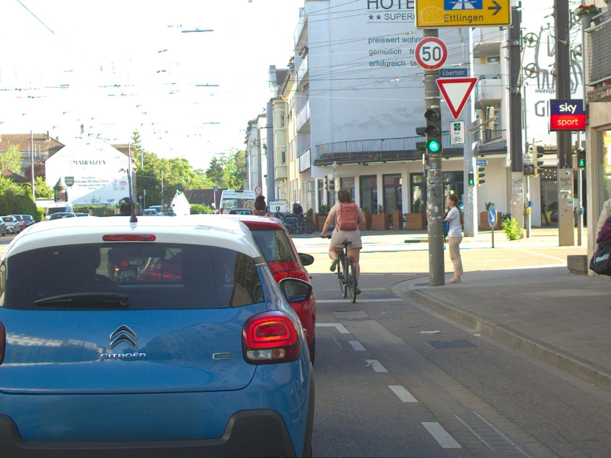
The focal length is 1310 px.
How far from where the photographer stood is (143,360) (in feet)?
18.3

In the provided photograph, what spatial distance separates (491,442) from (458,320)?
9078 millimetres

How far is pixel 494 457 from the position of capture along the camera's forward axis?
821 cm

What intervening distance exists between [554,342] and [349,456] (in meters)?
5.65

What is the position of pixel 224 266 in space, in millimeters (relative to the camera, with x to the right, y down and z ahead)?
(-358, 168, 5816)

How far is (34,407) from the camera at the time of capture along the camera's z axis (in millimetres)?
5530

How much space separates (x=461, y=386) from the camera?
11357 millimetres

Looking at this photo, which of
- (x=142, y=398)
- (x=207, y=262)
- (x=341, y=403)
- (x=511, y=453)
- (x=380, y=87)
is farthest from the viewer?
(x=380, y=87)

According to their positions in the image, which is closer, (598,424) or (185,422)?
(185,422)

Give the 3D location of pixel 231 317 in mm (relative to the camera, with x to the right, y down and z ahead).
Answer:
(-334, 400, 5927)

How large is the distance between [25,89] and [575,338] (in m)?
30.5

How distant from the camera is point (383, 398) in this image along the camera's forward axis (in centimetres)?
1062

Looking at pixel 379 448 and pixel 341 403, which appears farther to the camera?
pixel 341 403

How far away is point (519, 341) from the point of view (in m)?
14.1

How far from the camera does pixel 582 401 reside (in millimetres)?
10143

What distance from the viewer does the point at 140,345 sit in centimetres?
557

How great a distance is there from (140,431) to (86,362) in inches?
14.9

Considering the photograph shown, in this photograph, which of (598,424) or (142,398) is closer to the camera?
(142,398)

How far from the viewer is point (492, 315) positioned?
1661 centimetres

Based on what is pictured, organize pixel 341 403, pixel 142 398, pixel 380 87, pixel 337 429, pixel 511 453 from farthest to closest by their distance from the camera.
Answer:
pixel 380 87, pixel 341 403, pixel 337 429, pixel 511 453, pixel 142 398

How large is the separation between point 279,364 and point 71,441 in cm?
95

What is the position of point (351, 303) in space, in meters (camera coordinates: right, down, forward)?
(0.74, 1.18, 21.01)

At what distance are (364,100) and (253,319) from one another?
2698 inches
